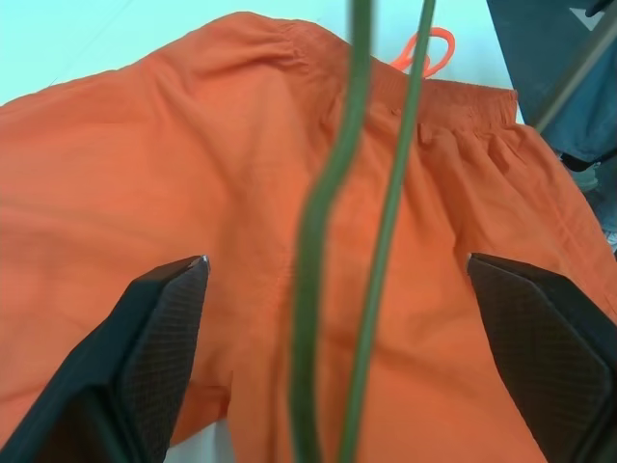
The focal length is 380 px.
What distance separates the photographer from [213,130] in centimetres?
24.3

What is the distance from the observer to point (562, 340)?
0.07 meters

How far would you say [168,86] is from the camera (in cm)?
25.3

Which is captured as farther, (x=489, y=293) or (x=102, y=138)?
(x=102, y=138)

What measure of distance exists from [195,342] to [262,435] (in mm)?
80

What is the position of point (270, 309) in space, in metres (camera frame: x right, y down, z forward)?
(-0.018, 0.036, 0.180)

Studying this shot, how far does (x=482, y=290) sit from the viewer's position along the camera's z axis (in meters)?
0.10

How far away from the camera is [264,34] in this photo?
0.28 metres

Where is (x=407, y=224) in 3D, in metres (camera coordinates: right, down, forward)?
(0.058, -0.005, 0.225)

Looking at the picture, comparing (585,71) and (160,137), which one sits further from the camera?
(585,71)

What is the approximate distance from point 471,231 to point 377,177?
65 mm

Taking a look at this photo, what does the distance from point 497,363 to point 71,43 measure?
0.38 m

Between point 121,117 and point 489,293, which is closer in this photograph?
point 489,293

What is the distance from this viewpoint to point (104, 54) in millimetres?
313

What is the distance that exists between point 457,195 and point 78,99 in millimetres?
249

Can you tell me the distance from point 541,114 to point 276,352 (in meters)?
0.78

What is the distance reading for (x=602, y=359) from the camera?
0.195 feet

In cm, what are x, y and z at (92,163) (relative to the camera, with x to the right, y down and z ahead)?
(-12.7, -4.1, 22.2)

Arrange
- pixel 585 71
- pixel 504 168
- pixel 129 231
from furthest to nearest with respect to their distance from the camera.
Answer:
pixel 585 71 → pixel 504 168 → pixel 129 231

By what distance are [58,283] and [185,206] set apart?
72 millimetres

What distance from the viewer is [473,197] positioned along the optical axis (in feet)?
0.75

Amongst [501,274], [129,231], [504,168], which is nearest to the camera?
[501,274]

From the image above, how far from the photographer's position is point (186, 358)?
8.5cm
